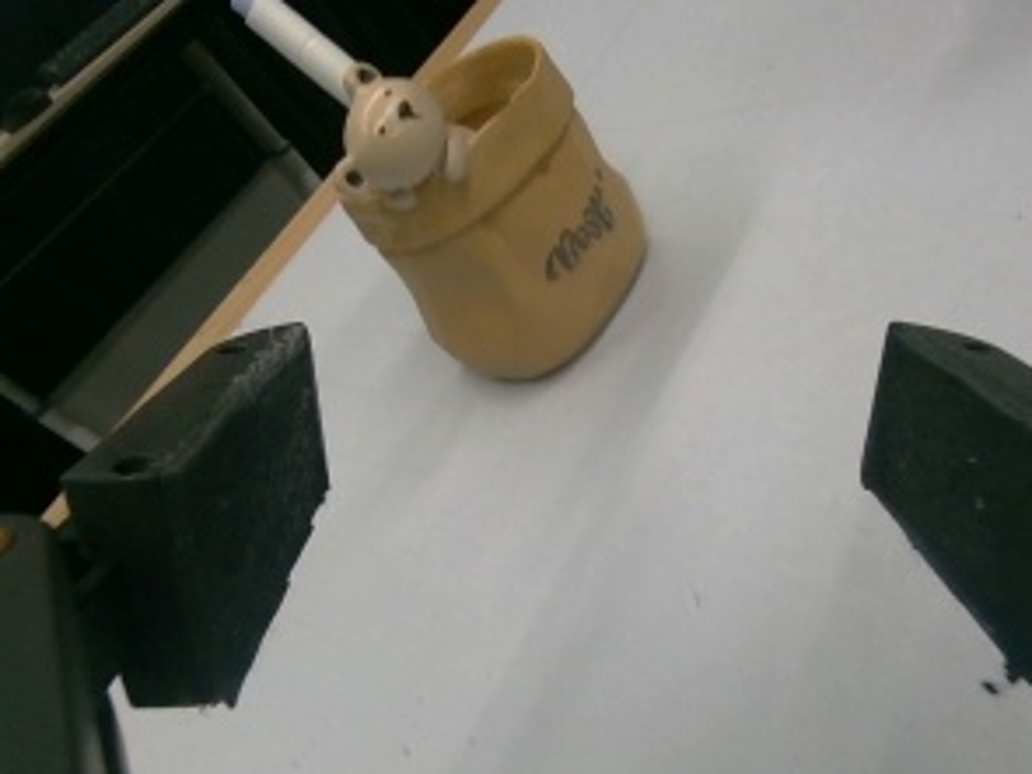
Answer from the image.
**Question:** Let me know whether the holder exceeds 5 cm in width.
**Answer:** yes

